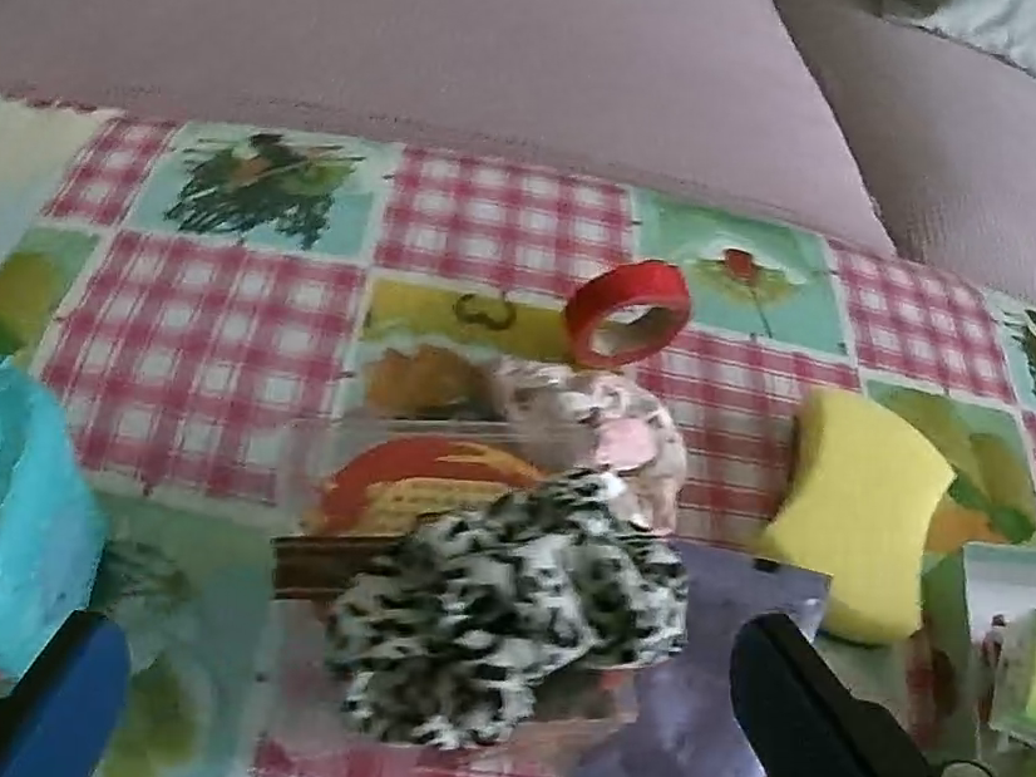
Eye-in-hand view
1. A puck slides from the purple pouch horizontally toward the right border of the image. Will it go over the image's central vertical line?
no
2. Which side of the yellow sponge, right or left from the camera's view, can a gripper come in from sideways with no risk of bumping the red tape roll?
right
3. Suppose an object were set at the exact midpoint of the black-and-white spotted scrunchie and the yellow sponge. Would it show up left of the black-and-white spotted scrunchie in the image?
no
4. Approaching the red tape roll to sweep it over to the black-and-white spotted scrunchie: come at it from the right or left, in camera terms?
right
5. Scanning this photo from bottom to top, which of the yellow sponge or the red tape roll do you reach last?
the red tape roll
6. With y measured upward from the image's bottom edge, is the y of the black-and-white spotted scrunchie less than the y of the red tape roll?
yes
